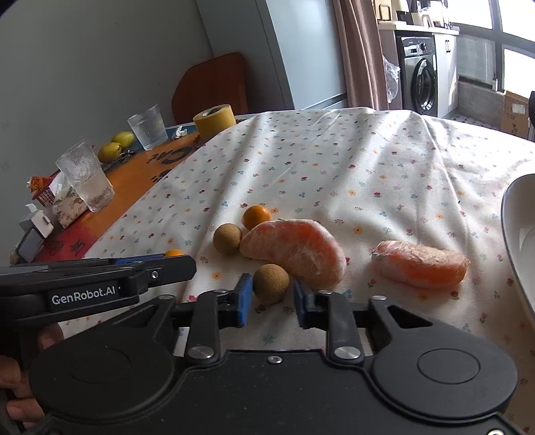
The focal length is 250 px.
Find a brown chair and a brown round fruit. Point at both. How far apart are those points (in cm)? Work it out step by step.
Brown chair: pixel (210, 84), depth ≈ 97.5 cm
Brown round fruit: pixel (271, 282), depth ≈ 16.6 cm
Offset across the image ≈ 71.3 cm
Depth offset = 97.5 - 16.6 = 80.9 cm
Total distance = sqrt(offset across the image^2 + depth offset^2) = sqrt(71.3^2 + 80.9^2) = 107.8 cm
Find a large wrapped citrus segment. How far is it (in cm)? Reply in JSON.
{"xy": [296, 252], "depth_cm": 18.5}
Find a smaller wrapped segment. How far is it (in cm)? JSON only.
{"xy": [419, 264], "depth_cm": 14.1}
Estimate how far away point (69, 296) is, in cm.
7.6
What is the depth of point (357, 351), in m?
0.056
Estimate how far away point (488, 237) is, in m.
0.156
